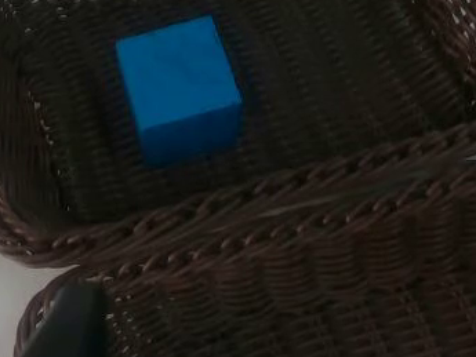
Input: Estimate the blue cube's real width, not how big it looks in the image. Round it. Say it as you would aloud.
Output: Five centimetres.
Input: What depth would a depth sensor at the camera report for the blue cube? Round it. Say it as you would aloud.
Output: Forty centimetres.
